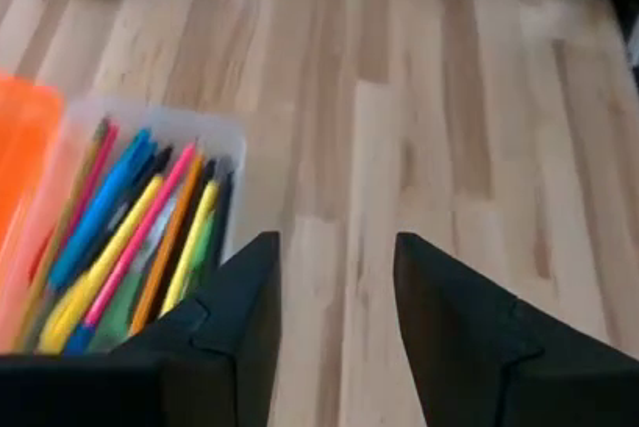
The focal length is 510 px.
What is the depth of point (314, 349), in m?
0.358
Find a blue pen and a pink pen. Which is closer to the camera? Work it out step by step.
Blue pen: pixel (130, 161), depth ≈ 37.5 cm
Pink pen: pixel (96, 313), depth ≈ 31.9 cm
Compare the depths: 31.9 < 37.5
Closer to the camera: pink pen
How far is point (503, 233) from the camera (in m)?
0.433
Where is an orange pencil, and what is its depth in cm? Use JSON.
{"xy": [175, 227], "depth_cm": 36.2}
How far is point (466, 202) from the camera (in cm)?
44.0
